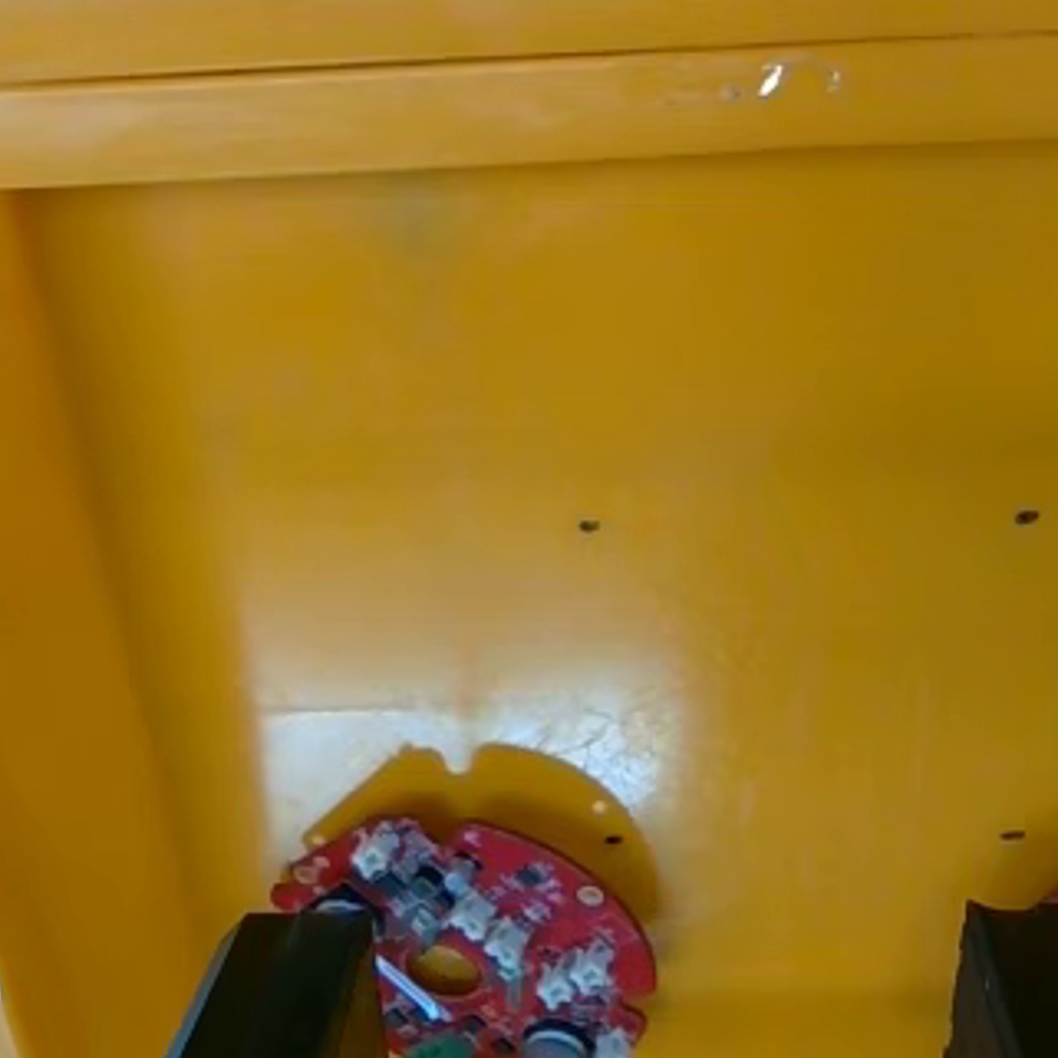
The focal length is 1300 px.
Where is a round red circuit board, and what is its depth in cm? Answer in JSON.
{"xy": [492, 937], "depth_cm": 29.8}
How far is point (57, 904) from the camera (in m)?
0.262
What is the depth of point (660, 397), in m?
0.271
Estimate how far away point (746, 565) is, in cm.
28.4
